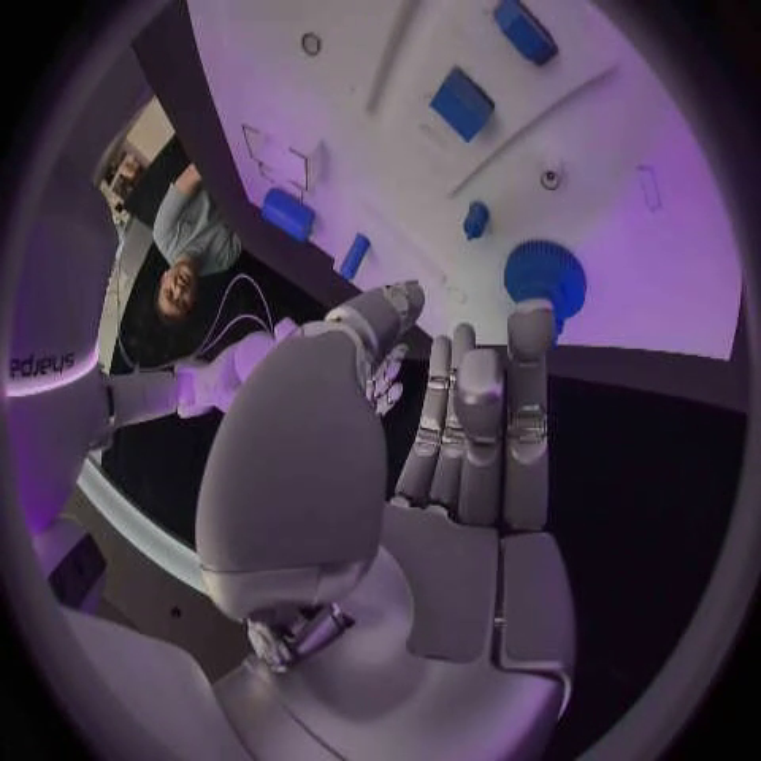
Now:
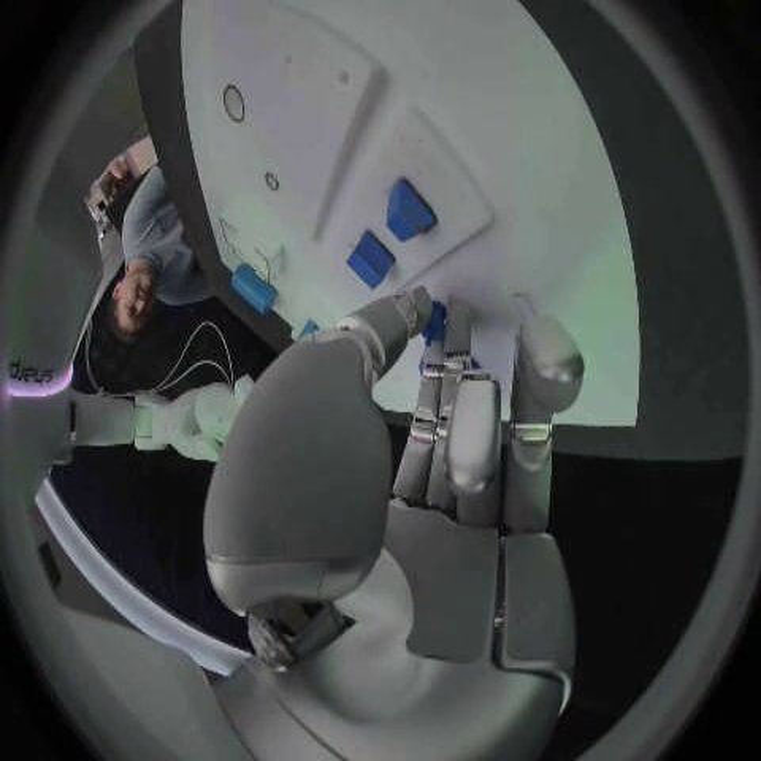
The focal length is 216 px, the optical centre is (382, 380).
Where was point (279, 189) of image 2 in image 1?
[322, 51]
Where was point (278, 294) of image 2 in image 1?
[316, 216]
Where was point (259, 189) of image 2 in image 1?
[293, 63]
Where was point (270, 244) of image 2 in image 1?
[308, 139]
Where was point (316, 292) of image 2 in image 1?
[368, 193]
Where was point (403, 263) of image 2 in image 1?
[503, 114]
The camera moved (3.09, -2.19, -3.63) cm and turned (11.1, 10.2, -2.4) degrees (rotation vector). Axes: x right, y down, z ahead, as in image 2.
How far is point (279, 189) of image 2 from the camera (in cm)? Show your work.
Same point in image 1: (322, 51)
Lens distortion: too large to triangulate
Estimated depth ≈ 11.2 cm
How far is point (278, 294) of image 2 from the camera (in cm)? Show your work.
Same point in image 1: (316, 216)
Lens distortion: too large to triangulate
Estimated depth ≈ 25.9 cm
